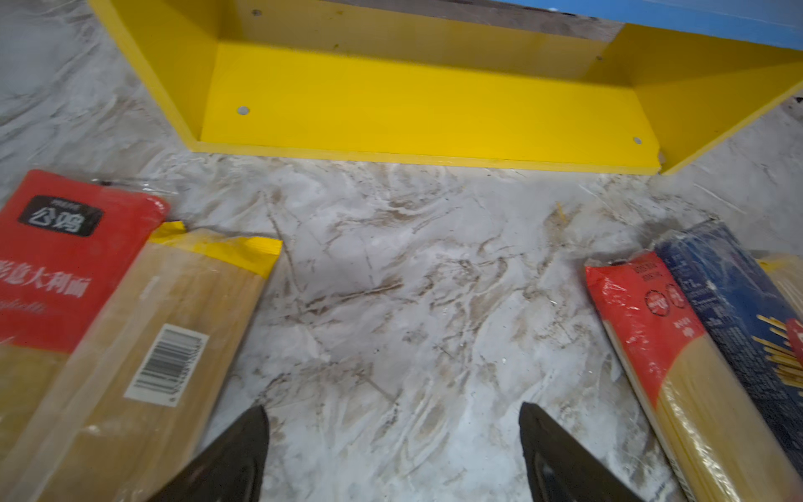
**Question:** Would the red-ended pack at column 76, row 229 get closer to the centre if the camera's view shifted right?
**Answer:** no

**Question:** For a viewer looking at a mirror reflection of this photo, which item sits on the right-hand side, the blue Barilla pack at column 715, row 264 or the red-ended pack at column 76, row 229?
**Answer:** the red-ended pack

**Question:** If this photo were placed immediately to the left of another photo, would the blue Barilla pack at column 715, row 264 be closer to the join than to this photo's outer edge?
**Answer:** yes

